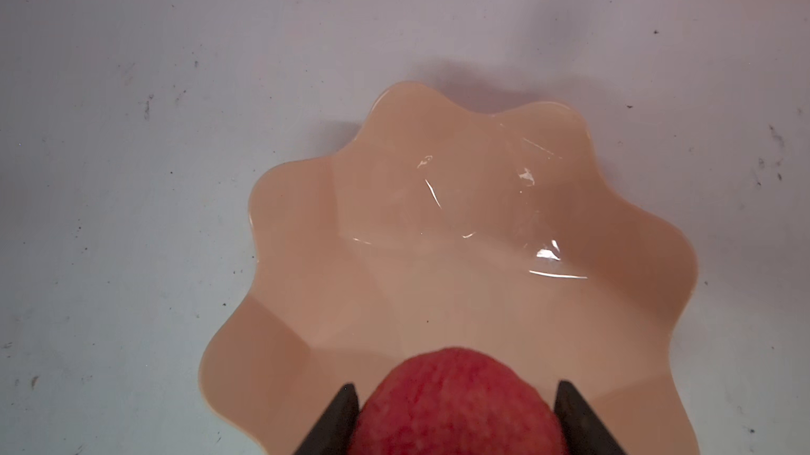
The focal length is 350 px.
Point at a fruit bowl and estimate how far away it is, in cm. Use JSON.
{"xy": [458, 233], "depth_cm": 25.4}
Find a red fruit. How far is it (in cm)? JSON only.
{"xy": [458, 444], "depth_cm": 6.8}
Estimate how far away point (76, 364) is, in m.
0.248
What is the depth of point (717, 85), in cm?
28.3
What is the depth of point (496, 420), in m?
0.071
